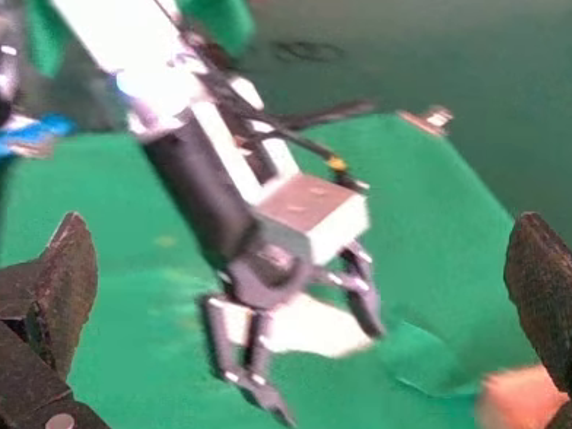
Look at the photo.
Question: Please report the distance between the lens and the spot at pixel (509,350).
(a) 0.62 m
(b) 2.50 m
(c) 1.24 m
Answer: a

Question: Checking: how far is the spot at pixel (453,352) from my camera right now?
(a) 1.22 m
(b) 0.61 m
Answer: b

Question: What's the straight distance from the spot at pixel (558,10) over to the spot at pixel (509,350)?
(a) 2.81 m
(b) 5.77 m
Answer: a

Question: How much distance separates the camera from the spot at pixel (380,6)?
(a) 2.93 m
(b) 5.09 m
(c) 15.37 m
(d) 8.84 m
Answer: a

